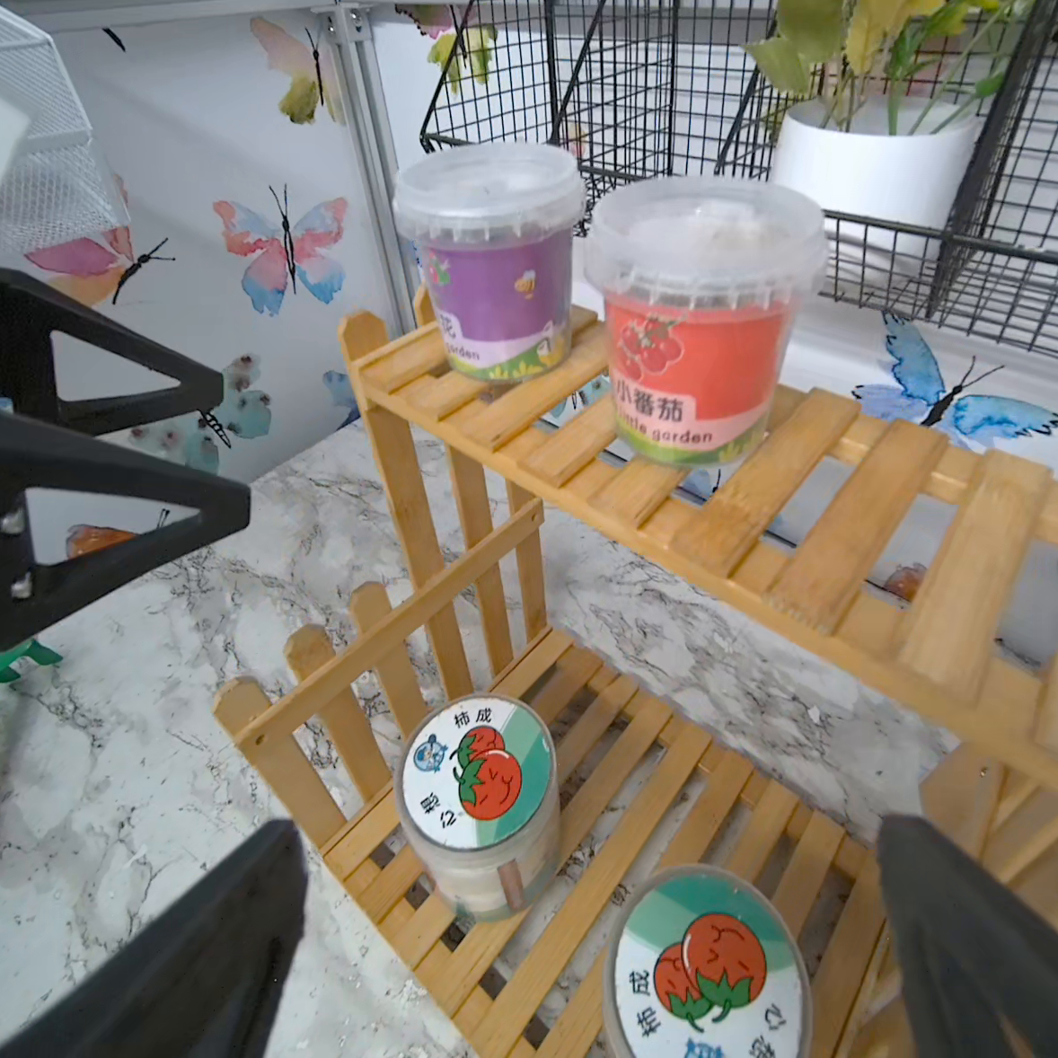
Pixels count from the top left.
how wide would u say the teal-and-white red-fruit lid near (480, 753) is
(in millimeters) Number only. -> 79
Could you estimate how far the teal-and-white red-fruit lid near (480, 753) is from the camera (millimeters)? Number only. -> 316
